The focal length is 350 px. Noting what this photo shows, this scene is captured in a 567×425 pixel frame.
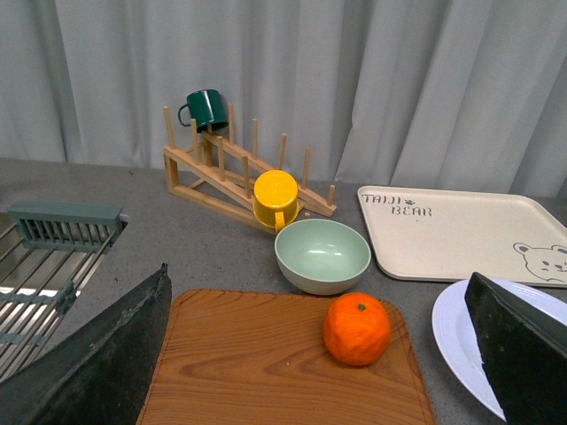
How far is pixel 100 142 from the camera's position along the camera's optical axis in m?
0.773

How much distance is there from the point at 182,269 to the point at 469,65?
24.25 inches

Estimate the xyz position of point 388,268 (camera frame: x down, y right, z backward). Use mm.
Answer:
(79, 165, -554)

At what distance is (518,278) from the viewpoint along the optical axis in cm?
55.9

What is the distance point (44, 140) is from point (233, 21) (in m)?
0.497

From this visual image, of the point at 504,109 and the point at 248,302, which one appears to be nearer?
the point at 248,302

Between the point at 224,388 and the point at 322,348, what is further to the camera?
the point at 322,348

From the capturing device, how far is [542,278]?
56.2cm

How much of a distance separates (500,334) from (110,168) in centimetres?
84.7

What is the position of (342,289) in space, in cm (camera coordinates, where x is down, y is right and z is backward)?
(9.7, 8.0, -47.8)

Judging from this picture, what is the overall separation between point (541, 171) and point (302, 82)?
0.574 metres

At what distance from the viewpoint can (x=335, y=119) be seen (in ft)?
2.378

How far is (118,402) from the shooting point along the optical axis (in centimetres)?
7.4

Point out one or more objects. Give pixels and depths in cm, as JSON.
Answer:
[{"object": "sink rack", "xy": [44, 266], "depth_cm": 61.3}]

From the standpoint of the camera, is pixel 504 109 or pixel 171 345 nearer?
pixel 171 345

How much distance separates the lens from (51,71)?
28.10 inches

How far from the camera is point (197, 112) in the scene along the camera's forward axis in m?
0.691

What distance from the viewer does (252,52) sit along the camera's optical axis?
67.4 cm
